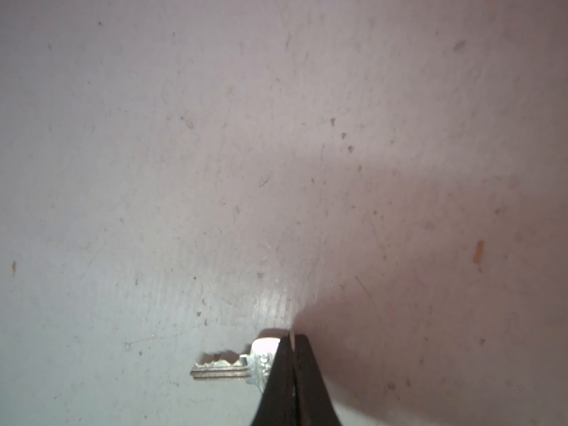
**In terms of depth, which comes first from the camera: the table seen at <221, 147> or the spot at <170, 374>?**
table seen at <221, 147>

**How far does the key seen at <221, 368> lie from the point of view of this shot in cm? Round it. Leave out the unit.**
11

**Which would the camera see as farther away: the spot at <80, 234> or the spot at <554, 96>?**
spot at <80, 234>

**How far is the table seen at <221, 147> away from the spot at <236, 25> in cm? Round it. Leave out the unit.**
4

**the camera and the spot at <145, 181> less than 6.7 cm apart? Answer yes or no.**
No

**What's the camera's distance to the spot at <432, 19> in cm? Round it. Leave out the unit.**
8

